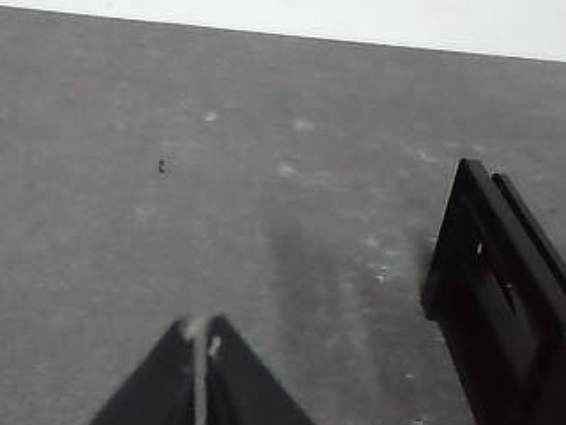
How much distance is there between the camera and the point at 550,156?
0.57 meters

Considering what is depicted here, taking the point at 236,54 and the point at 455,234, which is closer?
the point at 455,234

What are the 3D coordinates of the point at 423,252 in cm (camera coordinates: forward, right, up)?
(43.6, 7.3, -2.0)

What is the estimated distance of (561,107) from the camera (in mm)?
653

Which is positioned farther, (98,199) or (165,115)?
(165,115)

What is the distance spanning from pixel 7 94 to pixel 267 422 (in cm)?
49.1

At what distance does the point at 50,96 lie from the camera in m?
0.54

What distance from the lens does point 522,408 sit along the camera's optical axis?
0.925 feet

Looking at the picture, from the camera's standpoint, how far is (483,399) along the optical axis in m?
0.33

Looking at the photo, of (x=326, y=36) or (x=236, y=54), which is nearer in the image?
(x=236, y=54)

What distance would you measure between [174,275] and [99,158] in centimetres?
12.4

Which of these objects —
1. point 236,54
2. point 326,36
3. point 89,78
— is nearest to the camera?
point 89,78

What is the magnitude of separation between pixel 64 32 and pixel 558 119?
15.71 inches

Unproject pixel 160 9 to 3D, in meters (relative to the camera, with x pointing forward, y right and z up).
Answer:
(0.694, -0.108, 0.179)

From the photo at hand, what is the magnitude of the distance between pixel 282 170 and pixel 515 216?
0.20m

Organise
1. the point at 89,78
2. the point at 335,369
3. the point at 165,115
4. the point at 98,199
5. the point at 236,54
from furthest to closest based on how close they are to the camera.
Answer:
1. the point at 236,54
2. the point at 89,78
3. the point at 165,115
4. the point at 98,199
5. the point at 335,369

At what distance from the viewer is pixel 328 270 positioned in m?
0.41

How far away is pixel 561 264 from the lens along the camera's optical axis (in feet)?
0.95

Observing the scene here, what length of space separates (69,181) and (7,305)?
0.376 feet

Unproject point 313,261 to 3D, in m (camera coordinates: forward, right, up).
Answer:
(0.412, 0.015, -0.024)

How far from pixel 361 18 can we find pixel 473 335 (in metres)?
0.43

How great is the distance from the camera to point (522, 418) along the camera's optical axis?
0.926 feet

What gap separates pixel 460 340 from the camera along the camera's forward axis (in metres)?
0.36
